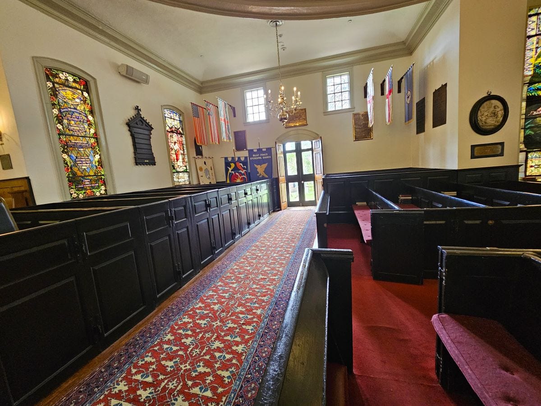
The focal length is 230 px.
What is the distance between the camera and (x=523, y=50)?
158 inches

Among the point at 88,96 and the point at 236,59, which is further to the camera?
the point at 236,59

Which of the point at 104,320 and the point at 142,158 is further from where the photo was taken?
the point at 142,158

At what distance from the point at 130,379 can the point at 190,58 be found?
7927 millimetres

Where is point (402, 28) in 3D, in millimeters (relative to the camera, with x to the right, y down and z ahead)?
(3462, -4587, 6051)

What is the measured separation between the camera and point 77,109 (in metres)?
4.56

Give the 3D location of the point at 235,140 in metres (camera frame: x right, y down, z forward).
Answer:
(-1.29, -2.29, 8.51)

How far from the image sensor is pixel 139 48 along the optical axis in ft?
18.9

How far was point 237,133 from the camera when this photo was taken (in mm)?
8453

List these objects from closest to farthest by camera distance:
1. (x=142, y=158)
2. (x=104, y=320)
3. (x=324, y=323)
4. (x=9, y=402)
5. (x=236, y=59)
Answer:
(x=324, y=323)
(x=9, y=402)
(x=104, y=320)
(x=142, y=158)
(x=236, y=59)

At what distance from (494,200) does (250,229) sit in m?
4.41

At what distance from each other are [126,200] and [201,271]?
57.2 inches

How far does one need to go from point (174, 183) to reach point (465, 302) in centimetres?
709

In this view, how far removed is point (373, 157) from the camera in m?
7.37

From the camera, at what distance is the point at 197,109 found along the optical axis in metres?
7.41

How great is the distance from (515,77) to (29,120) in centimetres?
833

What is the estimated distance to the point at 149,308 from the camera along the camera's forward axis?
250cm

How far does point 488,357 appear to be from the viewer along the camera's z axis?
3.28 ft

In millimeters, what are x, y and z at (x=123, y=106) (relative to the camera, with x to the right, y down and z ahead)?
(-3448, -2265, 5398)

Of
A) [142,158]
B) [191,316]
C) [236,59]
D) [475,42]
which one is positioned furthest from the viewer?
[236,59]

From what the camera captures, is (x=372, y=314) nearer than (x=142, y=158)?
Yes

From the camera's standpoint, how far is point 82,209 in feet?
7.47

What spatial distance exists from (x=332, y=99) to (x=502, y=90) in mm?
4241
